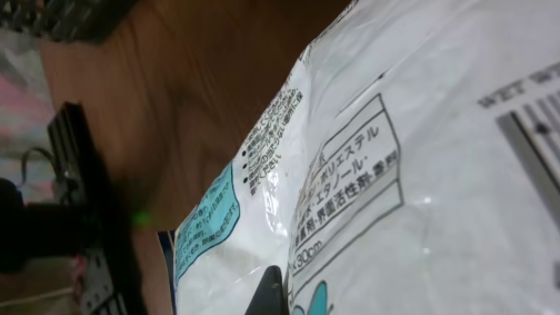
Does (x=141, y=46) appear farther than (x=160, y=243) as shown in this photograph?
Yes

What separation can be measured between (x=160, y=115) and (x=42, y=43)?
0.39m

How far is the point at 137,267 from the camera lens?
0.42 m

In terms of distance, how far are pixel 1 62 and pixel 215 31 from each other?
0.66 m

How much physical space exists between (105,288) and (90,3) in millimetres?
361

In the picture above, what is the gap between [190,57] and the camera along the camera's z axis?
424 millimetres

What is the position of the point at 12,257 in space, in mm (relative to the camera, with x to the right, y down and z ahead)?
(-277, 104, 373)

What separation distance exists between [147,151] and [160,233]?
0.338 ft

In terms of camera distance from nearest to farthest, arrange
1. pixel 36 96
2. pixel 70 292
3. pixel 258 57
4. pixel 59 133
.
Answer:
pixel 258 57, pixel 70 292, pixel 59 133, pixel 36 96

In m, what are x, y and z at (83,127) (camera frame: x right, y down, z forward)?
(-0.285, -0.044, 0.527)

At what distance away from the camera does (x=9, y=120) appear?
906mm

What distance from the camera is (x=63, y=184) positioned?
1.598 ft

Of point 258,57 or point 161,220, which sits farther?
point 161,220

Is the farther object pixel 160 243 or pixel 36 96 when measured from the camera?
pixel 36 96

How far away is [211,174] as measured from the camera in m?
0.38

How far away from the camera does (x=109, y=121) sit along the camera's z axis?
0.50 meters

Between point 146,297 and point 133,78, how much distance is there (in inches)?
10.89

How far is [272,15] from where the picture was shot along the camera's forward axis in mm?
364

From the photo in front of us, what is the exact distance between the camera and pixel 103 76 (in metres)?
0.52

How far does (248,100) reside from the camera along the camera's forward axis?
0.37 m

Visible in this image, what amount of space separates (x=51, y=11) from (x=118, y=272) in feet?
1.10

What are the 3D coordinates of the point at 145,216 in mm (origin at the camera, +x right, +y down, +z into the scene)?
(-160, 70, 428)

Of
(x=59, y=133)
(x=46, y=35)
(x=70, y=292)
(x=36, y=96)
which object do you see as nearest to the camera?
(x=70, y=292)
